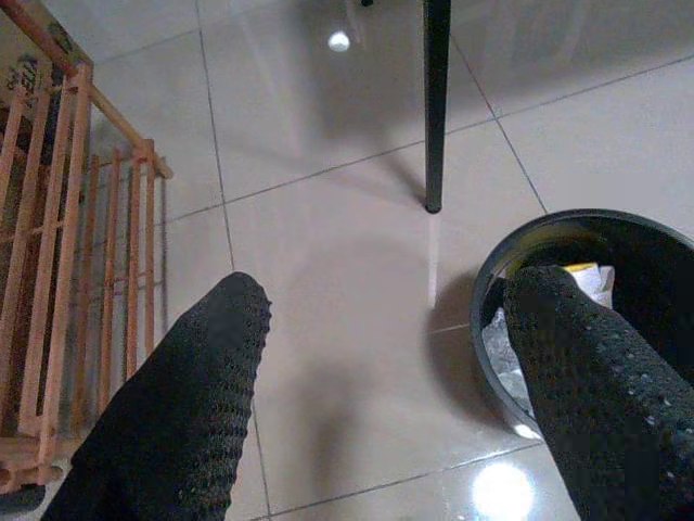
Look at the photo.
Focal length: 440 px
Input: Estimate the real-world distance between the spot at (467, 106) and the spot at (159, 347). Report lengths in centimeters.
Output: ~87.2cm
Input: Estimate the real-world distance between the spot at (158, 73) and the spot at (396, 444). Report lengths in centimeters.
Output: ~94.6cm
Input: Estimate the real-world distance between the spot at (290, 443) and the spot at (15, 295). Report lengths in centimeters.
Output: ~43.1cm
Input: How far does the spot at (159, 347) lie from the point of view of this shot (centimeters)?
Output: ~7.5cm
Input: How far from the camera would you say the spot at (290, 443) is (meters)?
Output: ~0.676m
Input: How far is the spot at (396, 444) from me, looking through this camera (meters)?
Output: ~0.649m
